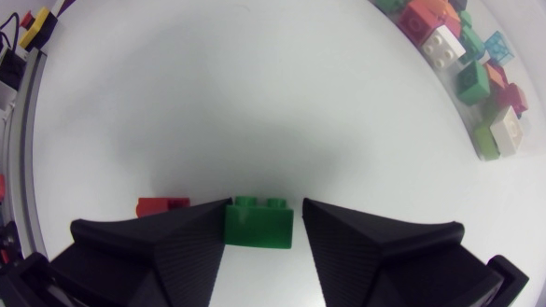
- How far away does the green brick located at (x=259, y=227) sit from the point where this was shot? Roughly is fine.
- I'd estimate 9 cm.
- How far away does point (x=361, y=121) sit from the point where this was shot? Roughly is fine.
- I'd estimate 14 cm.
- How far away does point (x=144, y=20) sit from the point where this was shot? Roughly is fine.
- I'd estimate 16 cm.
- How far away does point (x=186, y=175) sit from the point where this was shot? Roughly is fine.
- I'd estimate 13 cm.
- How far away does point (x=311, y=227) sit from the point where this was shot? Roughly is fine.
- I'd estimate 9 cm.
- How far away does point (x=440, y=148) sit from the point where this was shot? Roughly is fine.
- I'd estimate 13 cm.
